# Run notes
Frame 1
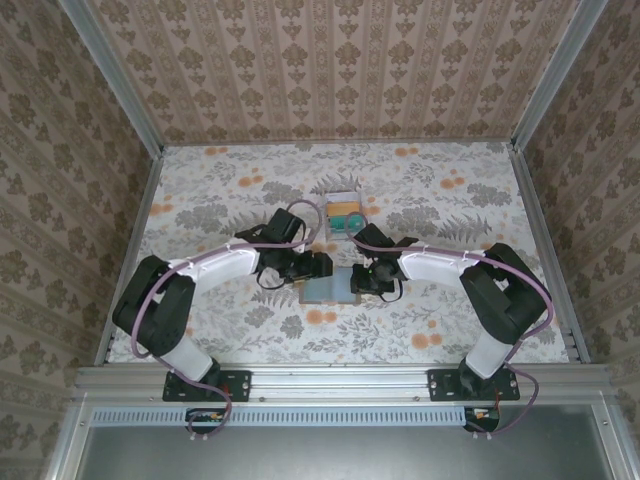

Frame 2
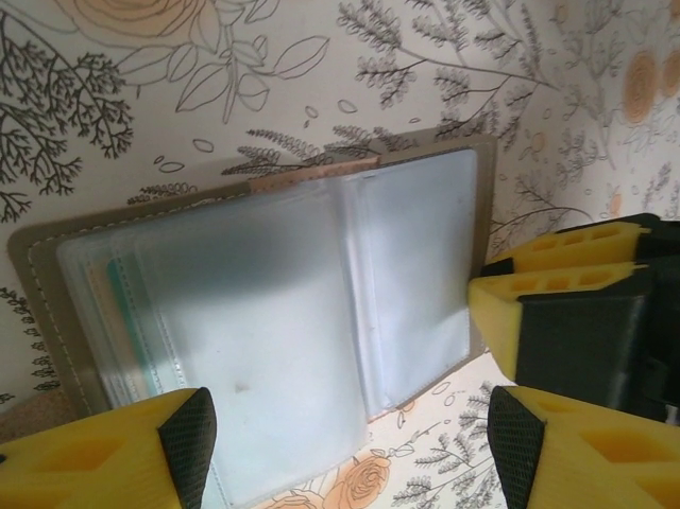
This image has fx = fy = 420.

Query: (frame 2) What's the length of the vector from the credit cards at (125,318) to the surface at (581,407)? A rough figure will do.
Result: around 4 inches
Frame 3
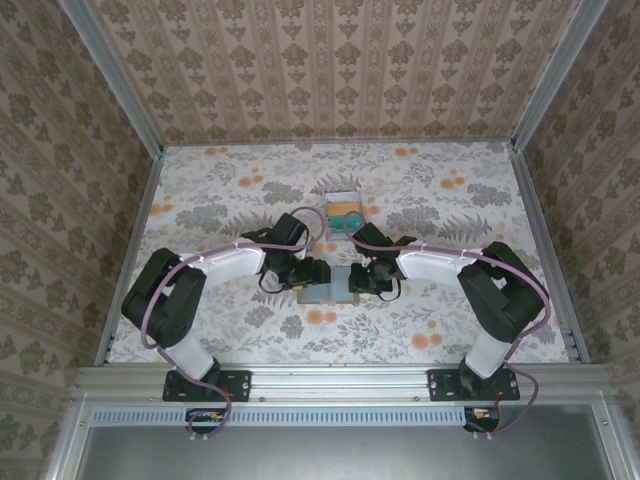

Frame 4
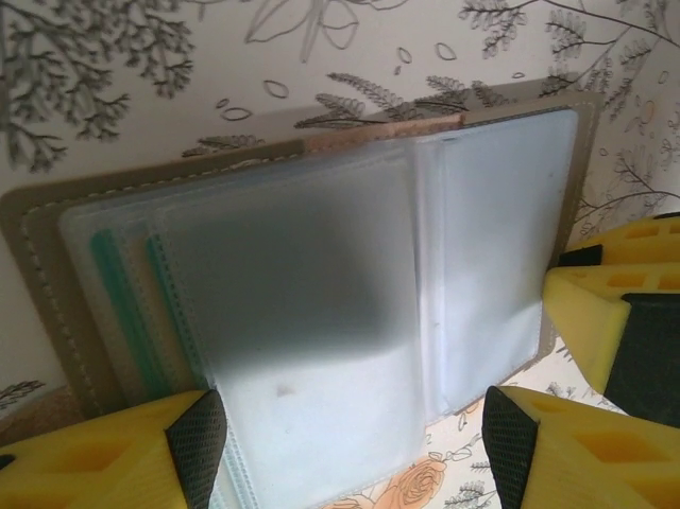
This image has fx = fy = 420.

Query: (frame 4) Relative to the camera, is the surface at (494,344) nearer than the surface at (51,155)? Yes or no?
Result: no
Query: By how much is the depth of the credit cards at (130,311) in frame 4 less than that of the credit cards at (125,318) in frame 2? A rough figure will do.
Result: 1 inch
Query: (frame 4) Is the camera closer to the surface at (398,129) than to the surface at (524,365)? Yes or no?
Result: yes
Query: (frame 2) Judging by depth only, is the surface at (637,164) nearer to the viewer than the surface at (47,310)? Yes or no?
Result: no
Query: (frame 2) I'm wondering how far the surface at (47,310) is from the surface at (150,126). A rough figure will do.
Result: around 2 inches
